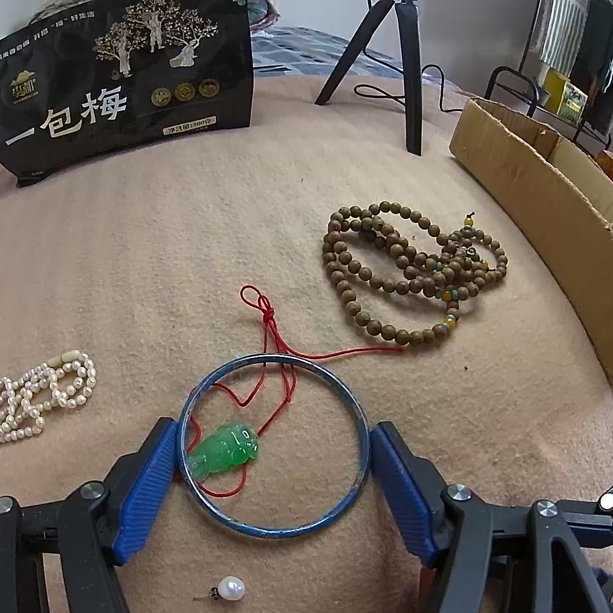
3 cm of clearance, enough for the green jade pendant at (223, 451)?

yes

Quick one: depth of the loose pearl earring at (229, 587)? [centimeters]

9 cm.

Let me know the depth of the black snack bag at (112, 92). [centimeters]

It's roughly 19 cm from the lens.

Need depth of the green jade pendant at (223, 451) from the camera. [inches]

4 in from the camera.

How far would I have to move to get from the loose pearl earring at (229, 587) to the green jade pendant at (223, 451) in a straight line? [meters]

roughly 0.05 m

